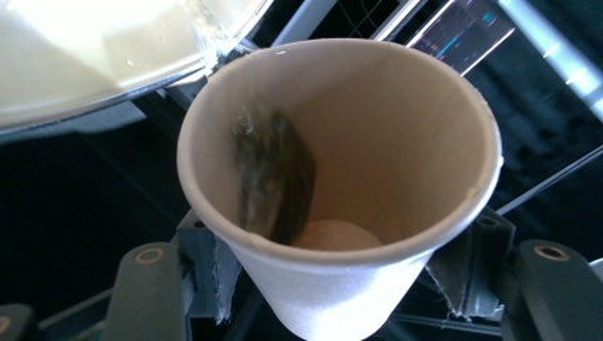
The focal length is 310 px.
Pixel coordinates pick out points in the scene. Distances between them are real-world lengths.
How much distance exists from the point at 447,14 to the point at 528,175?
4.631 feet

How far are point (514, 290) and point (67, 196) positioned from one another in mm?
952

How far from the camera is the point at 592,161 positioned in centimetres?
211.8

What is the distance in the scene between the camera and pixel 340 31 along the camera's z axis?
1918mm

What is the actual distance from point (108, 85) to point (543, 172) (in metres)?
2.980

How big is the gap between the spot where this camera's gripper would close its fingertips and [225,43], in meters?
0.076

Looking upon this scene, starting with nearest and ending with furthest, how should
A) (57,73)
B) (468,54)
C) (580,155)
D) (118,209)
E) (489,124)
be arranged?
(489,124) → (57,73) → (118,209) → (468,54) → (580,155)

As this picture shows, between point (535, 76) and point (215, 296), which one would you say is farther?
point (535, 76)

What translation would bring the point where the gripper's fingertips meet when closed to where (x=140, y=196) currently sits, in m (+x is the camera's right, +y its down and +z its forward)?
(-0.480, 0.071, 0.790)

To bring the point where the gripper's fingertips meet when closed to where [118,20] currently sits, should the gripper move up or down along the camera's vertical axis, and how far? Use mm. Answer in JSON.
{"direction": "up", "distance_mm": 59}

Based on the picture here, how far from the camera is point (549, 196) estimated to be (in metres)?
2.320

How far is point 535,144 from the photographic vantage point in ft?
7.526

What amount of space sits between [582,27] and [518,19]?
0.359m

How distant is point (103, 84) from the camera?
98mm

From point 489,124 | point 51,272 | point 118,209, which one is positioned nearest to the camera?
point 489,124

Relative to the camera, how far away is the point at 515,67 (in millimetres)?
2087

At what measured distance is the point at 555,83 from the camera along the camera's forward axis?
2.070 meters

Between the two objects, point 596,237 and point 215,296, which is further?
point 596,237

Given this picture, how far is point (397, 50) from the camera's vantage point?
0.087 metres

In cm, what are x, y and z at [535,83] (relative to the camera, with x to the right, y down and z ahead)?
(160.8, -59.9, 210.3)

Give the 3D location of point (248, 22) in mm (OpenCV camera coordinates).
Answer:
(-23, -65, 134)

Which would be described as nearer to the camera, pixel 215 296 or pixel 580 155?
pixel 215 296

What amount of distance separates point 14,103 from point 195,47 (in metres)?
0.066

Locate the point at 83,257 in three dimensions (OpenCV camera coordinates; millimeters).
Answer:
(-524, 211, 738)

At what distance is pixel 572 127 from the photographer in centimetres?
217.6

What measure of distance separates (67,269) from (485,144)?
2.921 feet

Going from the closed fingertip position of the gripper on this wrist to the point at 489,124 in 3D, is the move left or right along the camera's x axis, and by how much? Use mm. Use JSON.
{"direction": "right", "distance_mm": 33}
